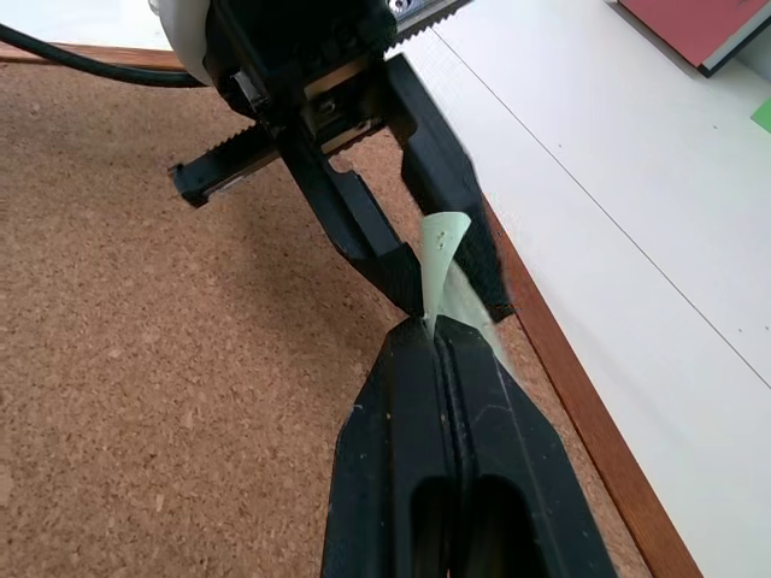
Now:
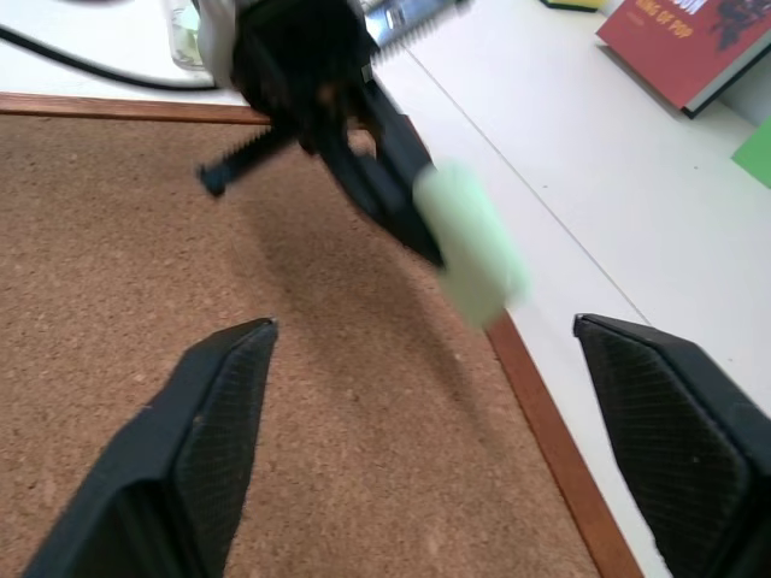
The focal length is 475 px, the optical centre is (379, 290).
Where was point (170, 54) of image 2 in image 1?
[147, 0]
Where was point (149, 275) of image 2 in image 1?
[126, 237]
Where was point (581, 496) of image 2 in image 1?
[618, 479]
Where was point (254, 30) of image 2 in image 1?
moved
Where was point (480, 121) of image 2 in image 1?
[487, 76]
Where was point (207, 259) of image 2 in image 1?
[192, 220]
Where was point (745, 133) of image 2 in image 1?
[763, 92]
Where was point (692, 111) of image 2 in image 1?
[709, 69]
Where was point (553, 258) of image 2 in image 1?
[573, 221]
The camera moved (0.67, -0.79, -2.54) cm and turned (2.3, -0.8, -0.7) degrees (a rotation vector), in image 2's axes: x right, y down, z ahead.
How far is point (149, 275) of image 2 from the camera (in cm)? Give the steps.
Match in image 1: (126, 237)
Lens distortion: small
Corrected for the turn = (126, 237) rotated by (-2.3, 0.8, 0.7) degrees = (136, 254)
Shift in y = 254 - 275 = -21 px
Pixels from centre = 254 - 290 = -36 px
Depth = (focal length * move down - pixels from centre * move ahead) / shift = (475 * (-0.79) - (-36) * (-2.54)) / (-21) = (-375.25 - 91.44) / (-21) = -466.69 / (-21) = 22.2 cm
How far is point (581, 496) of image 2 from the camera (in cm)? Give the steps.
Match in image 1: (618, 479)
Lens distortion: small
Corrected for the turn = (618, 479) rotated by (-2.3, 0.8, 0.7) degrees = (628, 506)
Shift in x = 628 - 581 = 47 px
Pixels from centre = 628 - 379 = 249 px
Depth = (focal length * move right - pixels from centre * move ahead) / shift = (475 * 0.67 - 249 * (-2.54)) / 47 = (318.25 - (-632.46)) / 47 = 950.71 / 47 = 20.2 cm
